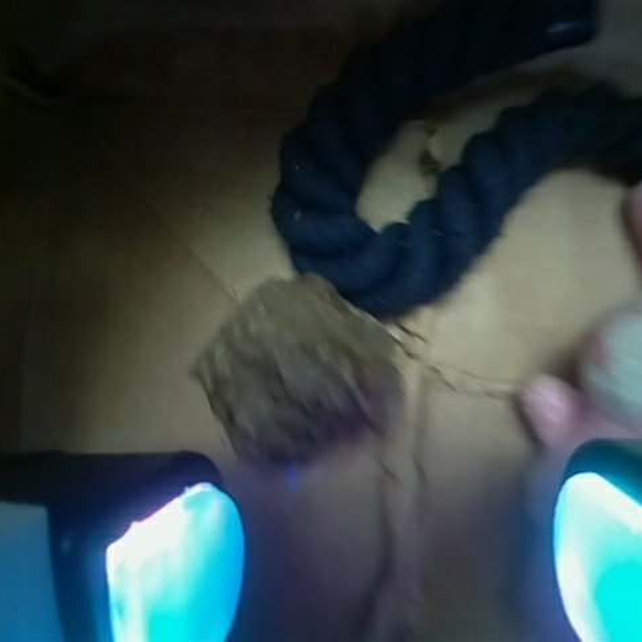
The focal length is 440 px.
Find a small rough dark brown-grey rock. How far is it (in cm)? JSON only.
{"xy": [297, 375], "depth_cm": 7.1}
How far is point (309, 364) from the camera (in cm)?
7.1
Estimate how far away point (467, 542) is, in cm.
9.6
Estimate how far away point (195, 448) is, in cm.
9.2
